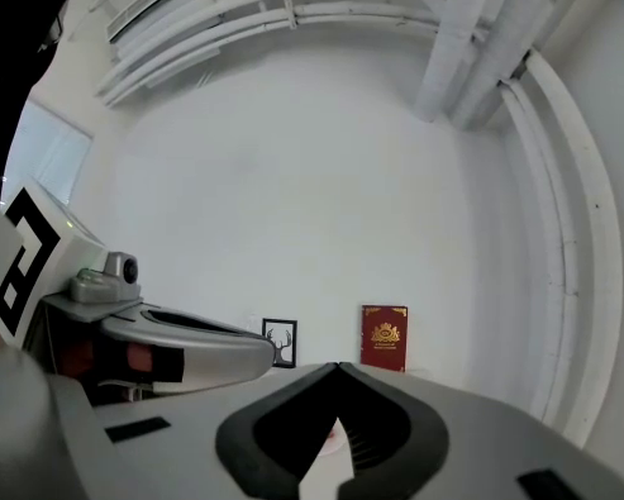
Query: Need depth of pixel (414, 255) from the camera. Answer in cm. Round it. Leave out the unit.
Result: 69
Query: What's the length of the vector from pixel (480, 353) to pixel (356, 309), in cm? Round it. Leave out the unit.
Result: 59
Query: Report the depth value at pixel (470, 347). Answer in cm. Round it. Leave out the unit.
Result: 56
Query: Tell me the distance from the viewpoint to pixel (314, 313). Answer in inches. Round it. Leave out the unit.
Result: 29
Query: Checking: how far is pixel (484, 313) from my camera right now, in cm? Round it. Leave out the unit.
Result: 58
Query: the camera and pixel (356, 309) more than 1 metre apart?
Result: No.
